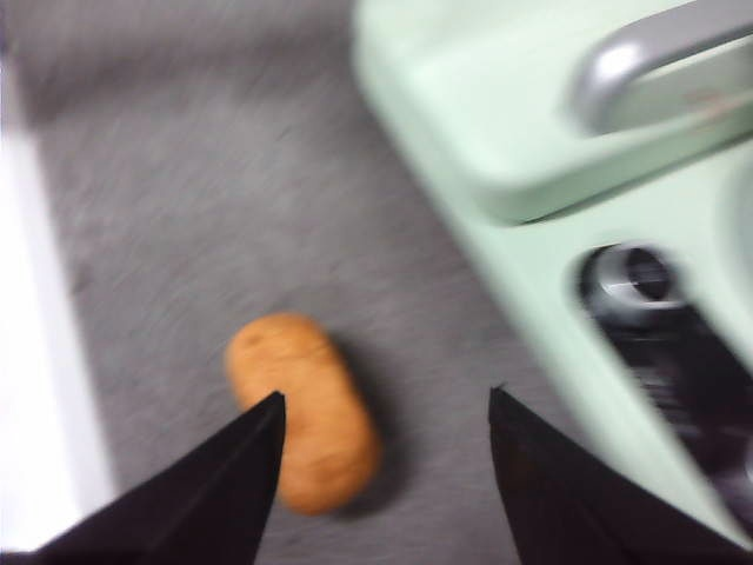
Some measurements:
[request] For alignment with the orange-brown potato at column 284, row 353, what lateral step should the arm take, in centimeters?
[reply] 4.7 centimeters to the left.
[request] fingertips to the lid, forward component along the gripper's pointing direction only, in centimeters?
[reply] 14.7 centimeters.
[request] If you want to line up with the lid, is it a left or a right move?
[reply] Right.
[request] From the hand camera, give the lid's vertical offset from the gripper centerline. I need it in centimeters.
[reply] 6.1 centimeters up.
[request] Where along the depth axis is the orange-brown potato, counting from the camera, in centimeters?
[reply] 24.0 centimeters.
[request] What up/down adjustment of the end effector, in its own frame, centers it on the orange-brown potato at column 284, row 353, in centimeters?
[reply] 4.6 centimeters down.
